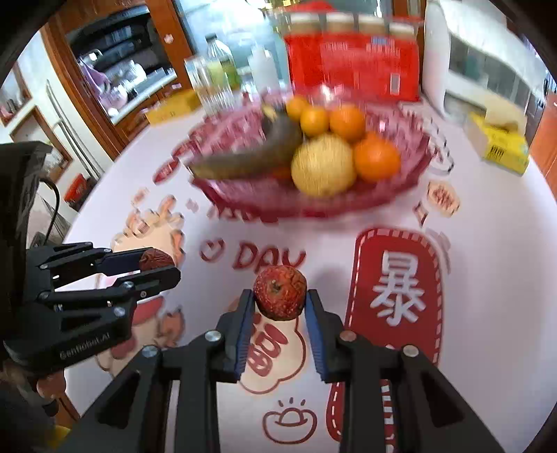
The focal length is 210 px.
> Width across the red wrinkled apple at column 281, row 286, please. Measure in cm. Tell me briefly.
Something like 2.8 cm.
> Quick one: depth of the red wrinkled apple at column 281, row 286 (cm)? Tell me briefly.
Somewhere near 10.9 cm.
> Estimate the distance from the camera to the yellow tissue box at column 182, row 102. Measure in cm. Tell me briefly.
Maybe 44.2 cm.
